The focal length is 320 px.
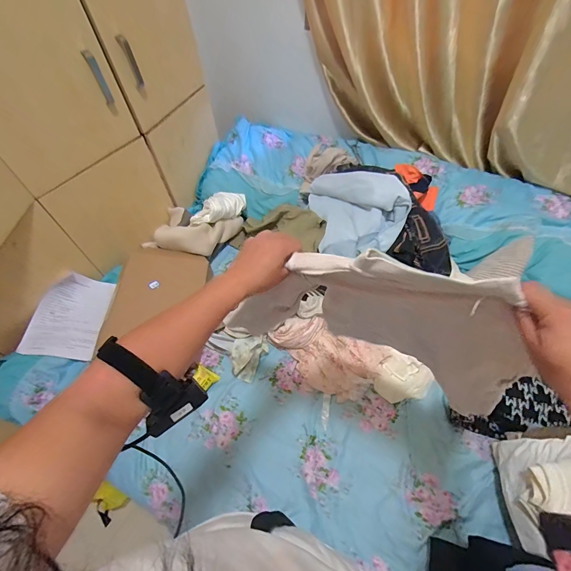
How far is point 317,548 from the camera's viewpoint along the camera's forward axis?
1.340ft

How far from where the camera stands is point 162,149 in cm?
107.2

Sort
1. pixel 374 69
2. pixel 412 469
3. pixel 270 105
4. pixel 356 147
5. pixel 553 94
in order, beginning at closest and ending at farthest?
pixel 412 469
pixel 553 94
pixel 374 69
pixel 356 147
pixel 270 105

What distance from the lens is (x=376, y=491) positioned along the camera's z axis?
2.489 ft

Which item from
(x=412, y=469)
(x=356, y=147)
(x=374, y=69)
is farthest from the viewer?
(x=356, y=147)

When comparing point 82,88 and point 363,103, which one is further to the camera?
point 363,103

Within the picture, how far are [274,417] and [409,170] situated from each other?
0.89 meters

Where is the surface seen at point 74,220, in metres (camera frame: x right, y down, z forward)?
(-0.660, -0.202, 1.018)

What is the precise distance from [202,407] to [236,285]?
0.60 m

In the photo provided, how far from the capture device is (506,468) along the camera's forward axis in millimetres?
714

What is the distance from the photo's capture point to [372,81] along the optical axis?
112.2cm

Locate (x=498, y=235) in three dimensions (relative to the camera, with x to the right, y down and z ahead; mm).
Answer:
(663, -156, 1011)

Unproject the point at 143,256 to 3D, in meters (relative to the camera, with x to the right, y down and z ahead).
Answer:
(-0.462, -0.095, 1.055)

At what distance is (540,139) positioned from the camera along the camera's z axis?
38.29 inches

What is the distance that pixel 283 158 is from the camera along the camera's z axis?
4.167 feet

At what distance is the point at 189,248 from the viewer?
1.11 meters

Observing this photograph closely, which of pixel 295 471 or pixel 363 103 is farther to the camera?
pixel 363 103

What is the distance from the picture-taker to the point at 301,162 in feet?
4.03

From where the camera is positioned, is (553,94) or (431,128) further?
(431,128)

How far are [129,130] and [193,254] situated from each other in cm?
43.4

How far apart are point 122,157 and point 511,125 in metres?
1.20

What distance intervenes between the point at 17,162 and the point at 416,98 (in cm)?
119.3

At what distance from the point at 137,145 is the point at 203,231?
1.067 feet
